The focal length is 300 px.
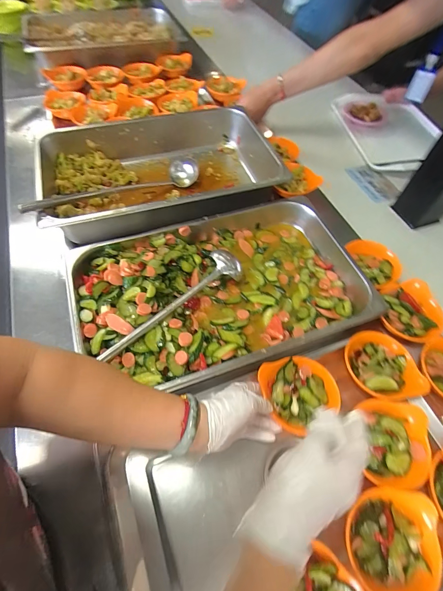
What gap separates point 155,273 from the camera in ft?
1.856

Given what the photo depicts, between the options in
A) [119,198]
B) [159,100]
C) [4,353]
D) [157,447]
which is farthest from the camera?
[159,100]

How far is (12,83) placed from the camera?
1.068m

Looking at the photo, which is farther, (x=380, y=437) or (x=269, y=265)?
(x=269, y=265)

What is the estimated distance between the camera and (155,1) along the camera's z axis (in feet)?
4.146

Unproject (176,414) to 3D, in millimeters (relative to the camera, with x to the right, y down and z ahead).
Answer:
(-51, 137, 343)

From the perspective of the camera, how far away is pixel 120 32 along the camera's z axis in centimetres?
105.9

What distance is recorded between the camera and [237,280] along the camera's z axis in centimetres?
59.6

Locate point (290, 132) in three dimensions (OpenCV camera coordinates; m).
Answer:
(0.217, -0.511, 0.941)

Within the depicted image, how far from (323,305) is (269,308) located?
105 mm

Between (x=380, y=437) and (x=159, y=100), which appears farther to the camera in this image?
(x=159, y=100)

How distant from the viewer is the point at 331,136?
0.948 m

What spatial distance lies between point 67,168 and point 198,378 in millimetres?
627

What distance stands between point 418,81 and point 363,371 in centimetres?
98.0

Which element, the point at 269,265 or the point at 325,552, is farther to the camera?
the point at 269,265

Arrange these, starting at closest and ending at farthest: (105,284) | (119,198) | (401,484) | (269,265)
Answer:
(401,484) → (105,284) → (269,265) → (119,198)

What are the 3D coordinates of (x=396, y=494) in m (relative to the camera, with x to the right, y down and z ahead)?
(0.232, 0.263, 0.397)

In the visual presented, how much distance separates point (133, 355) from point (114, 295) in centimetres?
11.6

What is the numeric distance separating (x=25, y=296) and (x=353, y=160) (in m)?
1.031

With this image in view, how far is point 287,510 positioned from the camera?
0.248 m

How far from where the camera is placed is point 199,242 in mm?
660

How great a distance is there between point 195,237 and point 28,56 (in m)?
0.900

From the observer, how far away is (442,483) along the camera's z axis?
412mm
